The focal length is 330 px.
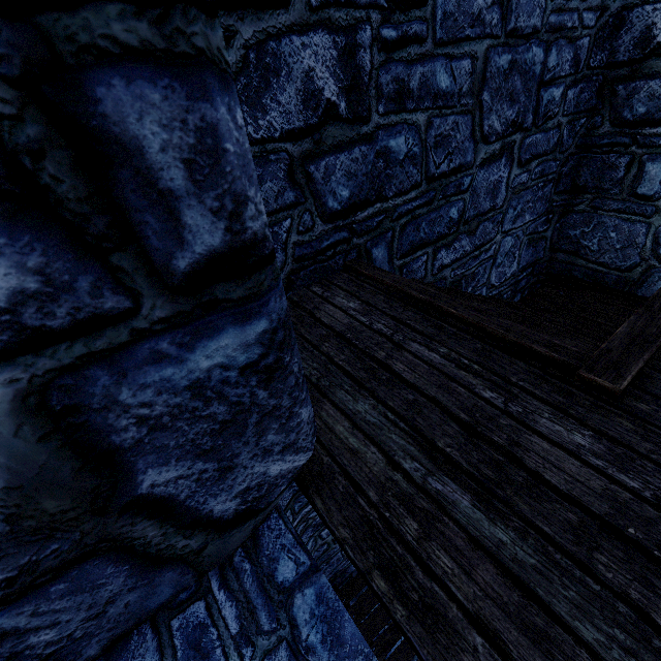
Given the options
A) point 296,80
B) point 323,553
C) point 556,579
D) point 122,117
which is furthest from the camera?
point 323,553

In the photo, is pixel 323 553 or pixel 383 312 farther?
pixel 323 553

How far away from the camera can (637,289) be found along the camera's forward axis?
16.5 feet

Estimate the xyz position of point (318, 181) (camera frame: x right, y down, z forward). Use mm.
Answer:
(-93, -1163, 2576)

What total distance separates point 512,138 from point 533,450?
12.7 ft

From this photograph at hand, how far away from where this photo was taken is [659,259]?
4.67m

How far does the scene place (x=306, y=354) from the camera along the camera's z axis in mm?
2023

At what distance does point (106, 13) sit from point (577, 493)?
1.79 metres

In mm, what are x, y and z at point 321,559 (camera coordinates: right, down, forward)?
(-147, 3842, 5551)

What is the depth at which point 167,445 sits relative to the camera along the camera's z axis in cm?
83

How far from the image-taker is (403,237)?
3.42m

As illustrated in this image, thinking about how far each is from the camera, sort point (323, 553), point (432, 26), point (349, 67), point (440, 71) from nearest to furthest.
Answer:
point (349, 67), point (432, 26), point (440, 71), point (323, 553)

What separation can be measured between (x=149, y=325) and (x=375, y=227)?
108 inches

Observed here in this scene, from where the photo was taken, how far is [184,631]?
3.47 feet

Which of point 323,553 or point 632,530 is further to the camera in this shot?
point 323,553

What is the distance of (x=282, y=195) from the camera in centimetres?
245

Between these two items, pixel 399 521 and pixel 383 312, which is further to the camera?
pixel 383 312

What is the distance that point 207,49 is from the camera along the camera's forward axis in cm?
58

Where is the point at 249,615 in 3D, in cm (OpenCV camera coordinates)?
(-26, 92, 107)

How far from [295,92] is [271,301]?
79.4 inches

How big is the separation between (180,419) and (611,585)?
137 cm

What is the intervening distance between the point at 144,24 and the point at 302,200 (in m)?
2.13

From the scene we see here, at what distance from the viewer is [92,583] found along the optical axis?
2.86 feet
